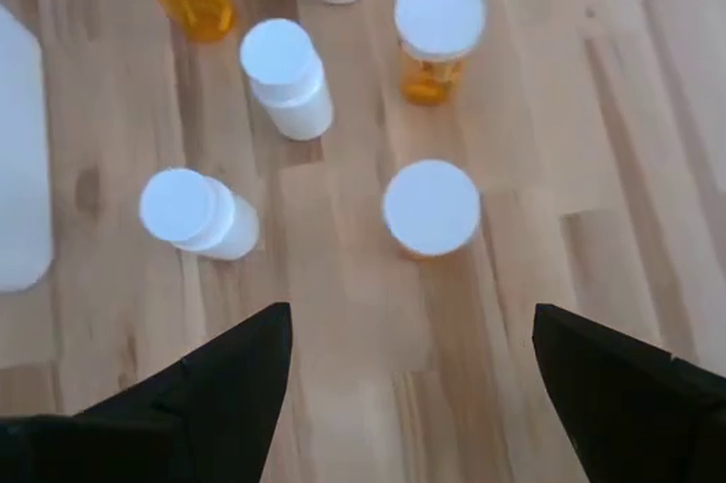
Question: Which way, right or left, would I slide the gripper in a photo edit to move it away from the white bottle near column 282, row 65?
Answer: Right.

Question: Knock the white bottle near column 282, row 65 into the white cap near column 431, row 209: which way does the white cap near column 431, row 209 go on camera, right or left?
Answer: Right.

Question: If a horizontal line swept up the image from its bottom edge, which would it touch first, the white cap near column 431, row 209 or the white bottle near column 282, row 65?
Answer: The white cap.

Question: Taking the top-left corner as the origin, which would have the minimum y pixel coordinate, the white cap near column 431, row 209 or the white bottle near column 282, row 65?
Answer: The white bottle.

